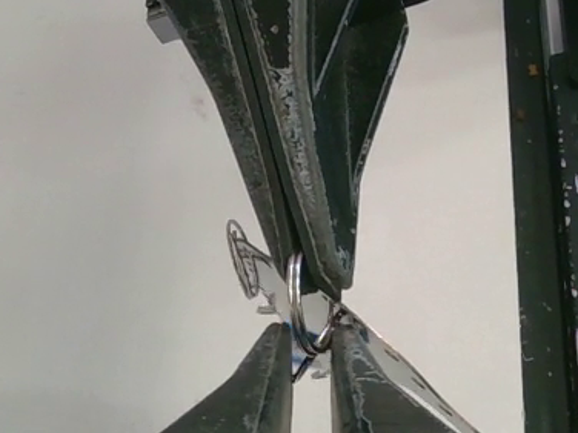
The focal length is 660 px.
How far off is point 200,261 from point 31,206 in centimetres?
17.4

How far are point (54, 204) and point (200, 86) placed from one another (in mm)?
163

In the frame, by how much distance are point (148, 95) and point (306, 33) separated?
501 millimetres

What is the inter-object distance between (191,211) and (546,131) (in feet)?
0.94

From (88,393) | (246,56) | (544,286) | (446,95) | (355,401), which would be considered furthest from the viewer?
(446,95)

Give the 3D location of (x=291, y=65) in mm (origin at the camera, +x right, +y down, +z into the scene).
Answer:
(1, -28, 125)

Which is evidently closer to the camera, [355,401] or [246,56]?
[355,401]

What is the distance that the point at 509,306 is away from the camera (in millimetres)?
444

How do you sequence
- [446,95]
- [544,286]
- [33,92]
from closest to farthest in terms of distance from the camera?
1. [544,286]
2. [446,95]
3. [33,92]

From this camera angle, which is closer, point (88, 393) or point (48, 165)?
point (88, 393)

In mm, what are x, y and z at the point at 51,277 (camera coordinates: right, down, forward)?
(-194, 50, 546)

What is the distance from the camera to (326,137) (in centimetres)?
13.8

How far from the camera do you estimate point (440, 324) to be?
1.475 ft

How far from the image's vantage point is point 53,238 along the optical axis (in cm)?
56.4

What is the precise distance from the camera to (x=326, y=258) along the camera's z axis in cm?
13.1

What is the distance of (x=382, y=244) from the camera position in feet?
1.60

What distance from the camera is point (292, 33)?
124 mm

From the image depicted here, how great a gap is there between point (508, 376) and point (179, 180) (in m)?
0.30

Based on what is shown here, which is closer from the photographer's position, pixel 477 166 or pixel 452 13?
pixel 477 166

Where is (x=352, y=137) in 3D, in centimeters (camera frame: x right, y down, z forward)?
(1.5, -1.9, 15.7)

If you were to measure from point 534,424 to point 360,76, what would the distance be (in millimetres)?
327

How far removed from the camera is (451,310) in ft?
1.48

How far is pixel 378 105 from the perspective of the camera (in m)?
0.16
